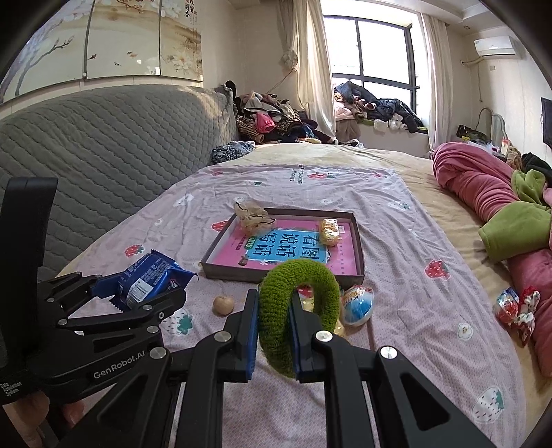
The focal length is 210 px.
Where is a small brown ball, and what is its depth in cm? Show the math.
Position in the image: (223, 305)
Opposite edges: (212, 304), (234, 308)
Size in pixels = sqrt((234 - 212)**2 + (308 - 304)**2) = 22 px
Physical size ~ 3.4 cm
Distance from the camera = focal length * physical size / size in pixels = 210 * 3.4 / 22 = 32.5 cm
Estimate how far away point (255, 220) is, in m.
0.484
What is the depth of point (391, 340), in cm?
24.3
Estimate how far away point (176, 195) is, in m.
0.729
